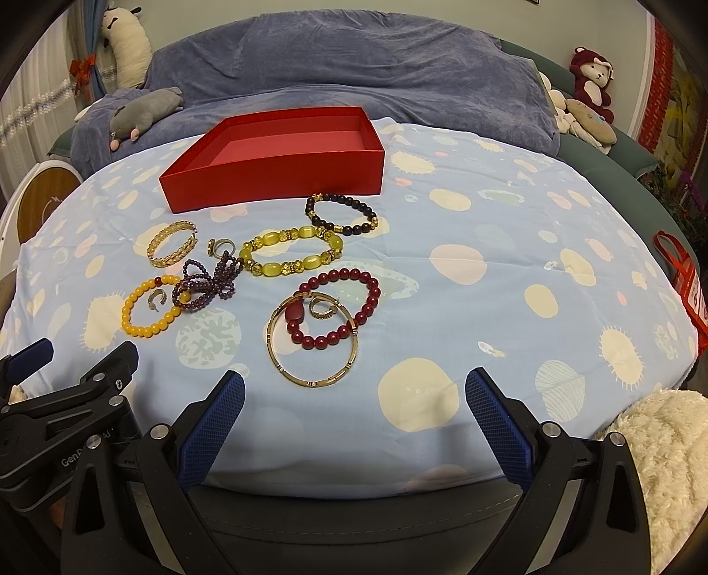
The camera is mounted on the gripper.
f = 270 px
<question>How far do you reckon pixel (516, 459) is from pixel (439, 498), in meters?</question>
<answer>About 0.072 m, straight-line.</answer>
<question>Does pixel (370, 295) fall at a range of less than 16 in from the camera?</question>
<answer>Yes.</answer>
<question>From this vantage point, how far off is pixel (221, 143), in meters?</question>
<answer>0.363 m.</answer>
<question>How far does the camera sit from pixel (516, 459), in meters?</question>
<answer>Estimated at 0.062 m.</answer>
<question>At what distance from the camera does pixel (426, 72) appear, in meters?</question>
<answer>It's about 0.946 m away.</answer>
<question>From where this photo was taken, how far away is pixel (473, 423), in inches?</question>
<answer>Depth: 5.1 in.</answer>
